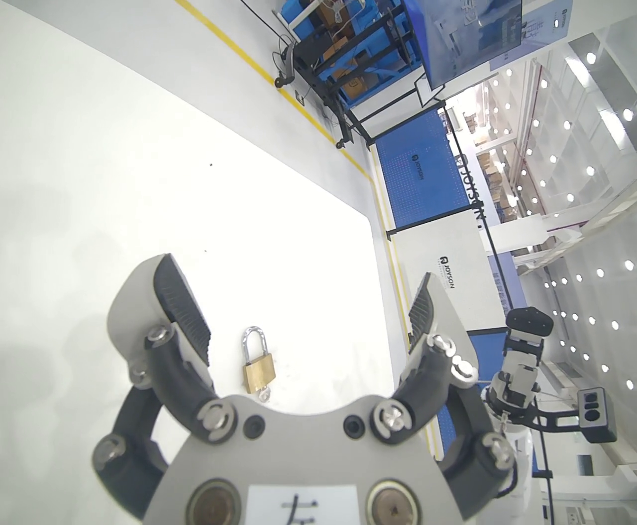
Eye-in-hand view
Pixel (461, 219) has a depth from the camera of two hundred eighty-three centimetres.
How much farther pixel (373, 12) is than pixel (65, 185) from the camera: two hundred centimetres.
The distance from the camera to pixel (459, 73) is two hundred twenty-six centimetres.
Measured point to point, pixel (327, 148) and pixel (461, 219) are one hundred eighty-two centimetres apart.
